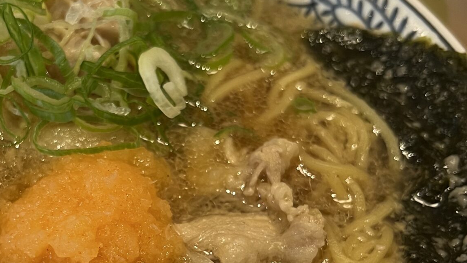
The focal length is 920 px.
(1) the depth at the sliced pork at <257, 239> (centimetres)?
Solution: 23.8cm
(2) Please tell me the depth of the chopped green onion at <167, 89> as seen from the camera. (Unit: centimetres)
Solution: 25.6cm
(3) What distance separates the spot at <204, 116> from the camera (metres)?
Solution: 0.268m
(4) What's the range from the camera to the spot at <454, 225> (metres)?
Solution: 0.243m
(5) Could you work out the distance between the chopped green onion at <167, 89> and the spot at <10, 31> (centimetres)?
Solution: 4.6cm
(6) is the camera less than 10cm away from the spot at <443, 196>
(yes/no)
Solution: no
